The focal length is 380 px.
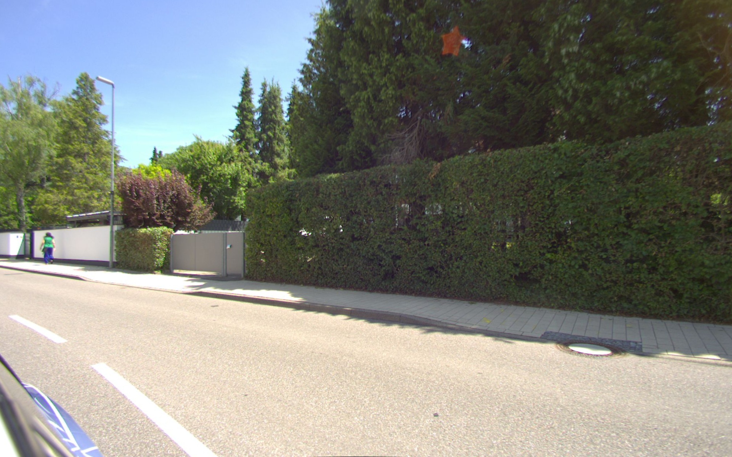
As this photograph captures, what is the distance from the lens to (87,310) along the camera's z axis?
7799 mm

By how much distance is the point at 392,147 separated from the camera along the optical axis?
973cm

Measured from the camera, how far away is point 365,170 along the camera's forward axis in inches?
414

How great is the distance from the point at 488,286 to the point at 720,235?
3365mm

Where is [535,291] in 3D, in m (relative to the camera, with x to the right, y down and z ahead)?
(3.14, 1.13, 6.84)

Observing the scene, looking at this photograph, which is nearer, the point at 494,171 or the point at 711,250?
the point at 711,250

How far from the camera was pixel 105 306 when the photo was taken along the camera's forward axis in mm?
8293

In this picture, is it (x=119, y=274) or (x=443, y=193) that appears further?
(x=119, y=274)

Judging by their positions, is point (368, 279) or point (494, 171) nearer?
point (494, 171)

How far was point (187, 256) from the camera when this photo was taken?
47.3ft

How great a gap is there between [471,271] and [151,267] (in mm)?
12781

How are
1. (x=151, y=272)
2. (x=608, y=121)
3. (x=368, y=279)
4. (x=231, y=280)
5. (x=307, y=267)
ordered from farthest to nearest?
(x=151, y=272), (x=231, y=280), (x=307, y=267), (x=368, y=279), (x=608, y=121)

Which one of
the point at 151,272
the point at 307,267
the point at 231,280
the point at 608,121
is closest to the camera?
the point at 608,121

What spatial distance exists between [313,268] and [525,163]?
5.54 m

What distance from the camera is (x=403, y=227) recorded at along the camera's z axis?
869cm

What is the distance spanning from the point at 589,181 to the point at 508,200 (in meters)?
1.29

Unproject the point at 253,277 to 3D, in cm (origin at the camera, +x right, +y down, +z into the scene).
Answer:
(-319, 145, 1134)

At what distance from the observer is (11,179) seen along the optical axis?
101 feet

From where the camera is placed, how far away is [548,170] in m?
6.46

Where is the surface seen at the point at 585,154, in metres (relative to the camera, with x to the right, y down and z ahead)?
(3.77, -1.19, 6.38)

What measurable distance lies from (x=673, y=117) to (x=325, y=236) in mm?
7312

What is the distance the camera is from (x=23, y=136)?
27591mm

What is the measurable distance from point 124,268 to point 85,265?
4.27 metres
